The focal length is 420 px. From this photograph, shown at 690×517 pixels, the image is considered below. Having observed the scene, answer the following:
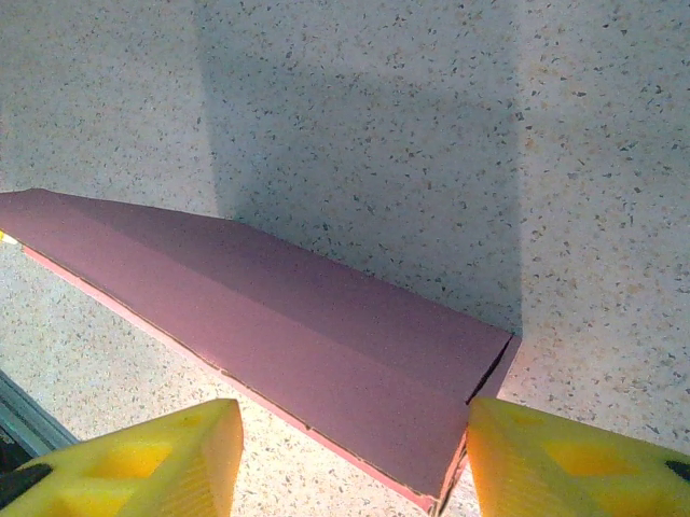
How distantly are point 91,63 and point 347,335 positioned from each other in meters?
0.382

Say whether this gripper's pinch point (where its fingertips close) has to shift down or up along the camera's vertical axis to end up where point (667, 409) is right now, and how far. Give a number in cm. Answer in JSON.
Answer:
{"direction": "down", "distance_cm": 3.1}

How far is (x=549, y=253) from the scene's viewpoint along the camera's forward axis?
0.207 meters

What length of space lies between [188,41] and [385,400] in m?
0.319

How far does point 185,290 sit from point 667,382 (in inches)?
8.08

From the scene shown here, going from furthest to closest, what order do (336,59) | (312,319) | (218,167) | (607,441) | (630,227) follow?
(218,167), (336,59), (630,227), (312,319), (607,441)

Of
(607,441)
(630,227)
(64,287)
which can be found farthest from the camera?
(64,287)

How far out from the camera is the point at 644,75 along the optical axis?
19.0 cm

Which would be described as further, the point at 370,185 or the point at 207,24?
the point at 207,24

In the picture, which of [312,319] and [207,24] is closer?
[312,319]

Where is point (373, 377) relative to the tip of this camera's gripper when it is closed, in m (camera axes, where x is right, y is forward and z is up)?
(0.006, 0.024, 0.003)

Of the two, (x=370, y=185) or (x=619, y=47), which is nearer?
(x=619, y=47)

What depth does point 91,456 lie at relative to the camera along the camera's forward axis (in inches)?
2.61

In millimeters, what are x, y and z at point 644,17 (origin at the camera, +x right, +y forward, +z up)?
(135, 190, 111)

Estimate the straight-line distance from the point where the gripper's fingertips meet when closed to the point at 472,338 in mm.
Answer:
105

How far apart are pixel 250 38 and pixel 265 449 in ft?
0.923

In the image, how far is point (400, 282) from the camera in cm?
24.0

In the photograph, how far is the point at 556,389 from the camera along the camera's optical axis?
0.204 metres

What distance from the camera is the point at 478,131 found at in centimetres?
22.2

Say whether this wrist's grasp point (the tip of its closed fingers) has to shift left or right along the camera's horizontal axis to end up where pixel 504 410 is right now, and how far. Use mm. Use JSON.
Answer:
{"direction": "right", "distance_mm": 29}

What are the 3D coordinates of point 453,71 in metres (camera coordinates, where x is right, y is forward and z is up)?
(0.058, 0.228, 0.104)

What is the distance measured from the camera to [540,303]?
20.8cm

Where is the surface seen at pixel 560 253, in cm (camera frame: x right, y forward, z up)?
(10.4, 20.4, 0.4)

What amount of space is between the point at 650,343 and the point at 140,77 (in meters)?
0.389

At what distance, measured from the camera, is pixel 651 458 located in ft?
0.207

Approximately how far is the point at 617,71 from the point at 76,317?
17.08 inches

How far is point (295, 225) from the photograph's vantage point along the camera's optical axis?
0.893 ft
